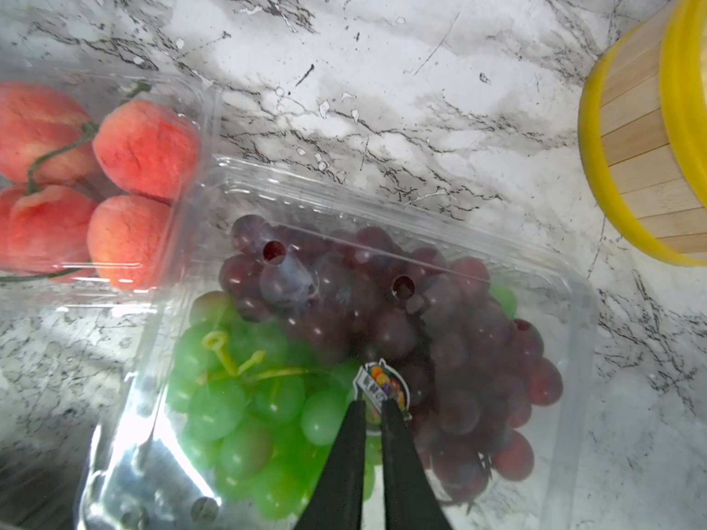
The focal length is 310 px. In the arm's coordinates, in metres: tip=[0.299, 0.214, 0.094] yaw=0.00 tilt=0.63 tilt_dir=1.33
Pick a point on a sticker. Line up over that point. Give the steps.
Sticker: pixel (382, 384)
Where the gripper would land: (372, 410)
Gap right in the picture ≈ 0.004 m
Gap up in the picture ≈ 0.008 m
Picture right, in the arm's axes = (cos(yaw), sin(yaw)) = (cos(0.00), sin(0.00)) = (1.000, 0.000)
Picture up, in the arm's axes = (-sin(yaw), cos(yaw)) = (0.000, 1.000)
Move = gap right × picture right + gap up × picture up = 0.004 × (1.000, 0.000) + 0.008 × (0.000, 1.000) = (0.004, 0.008) m
New position = tip + move = (0.299, 0.214) + (0.004, 0.008) = (0.303, 0.222) m
Distance to move = √(0.004² + 0.008²) = 0.009 m
Already lined up (within 0.02 m)? 0.009 < 0.02, so yes
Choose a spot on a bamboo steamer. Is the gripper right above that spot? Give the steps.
Bamboo steamer: pixel (638, 170)
Where the gripper would land: (372, 410)
Gap right in the picture ≈ 0.165 m
Gap up in the picture ≈ 0.105 m
Picture right, in the arm's axes = (cos(yaw), sin(yaw)) = (cos(0.00), sin(0.00)) = (1.000, 0.000)
Picture up, in the arm's axes = (-sin(yaw), cos(yaw)) = (0.000, 1.000)
Move = gap right × picture right + gap up × picture up = 0.165 × (1.000, 0.000) + 0.105 × (0.000, 1.000) = (0.165, 0.105) m
New position = tip + move = (0.299, 0.214) + (0.165, 0.105) = (0.464, 0.319) m
Distance to move = √(0.165² + 0.105²) = 0.196 m
Lined up (within 0.02 m)? 0.196 ≥ 0.02, so no
